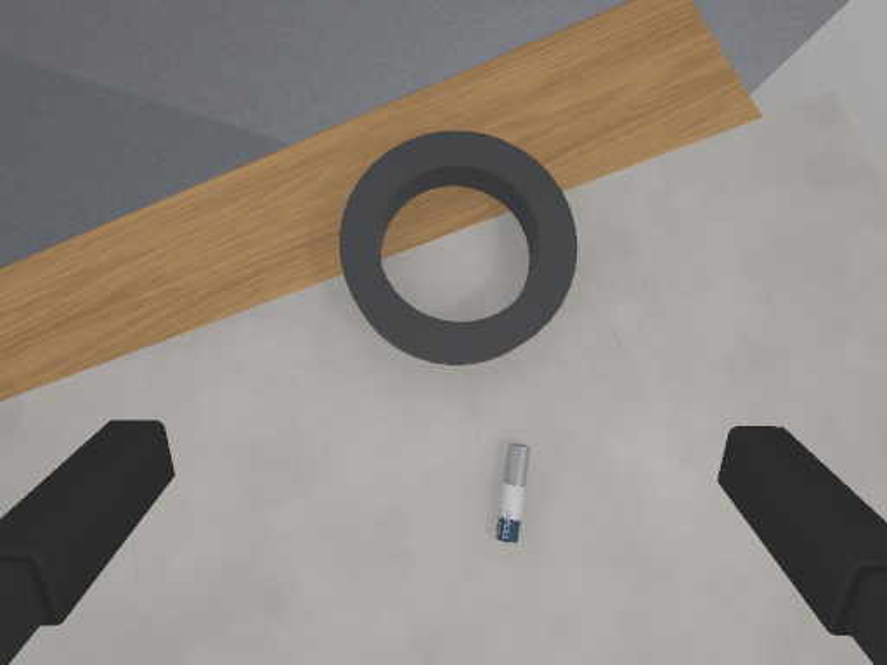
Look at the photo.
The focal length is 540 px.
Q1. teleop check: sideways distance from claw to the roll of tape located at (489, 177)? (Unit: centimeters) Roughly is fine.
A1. 2 centimetres to the right

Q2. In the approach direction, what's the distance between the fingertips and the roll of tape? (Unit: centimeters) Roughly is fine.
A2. about 19 centimetres

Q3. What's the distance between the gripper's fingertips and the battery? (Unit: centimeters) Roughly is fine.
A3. about 16 centimetres

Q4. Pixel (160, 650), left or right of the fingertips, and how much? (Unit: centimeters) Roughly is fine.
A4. 13 centimetres to the left

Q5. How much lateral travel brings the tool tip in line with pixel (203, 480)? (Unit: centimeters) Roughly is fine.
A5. 11 centimetres to the left

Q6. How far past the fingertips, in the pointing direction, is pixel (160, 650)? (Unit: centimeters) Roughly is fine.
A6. about 8 centimetres

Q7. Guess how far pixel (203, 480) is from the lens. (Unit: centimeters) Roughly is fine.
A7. about 25 centimetres

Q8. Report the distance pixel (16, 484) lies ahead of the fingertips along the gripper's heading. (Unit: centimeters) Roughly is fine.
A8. about 12 centimetres

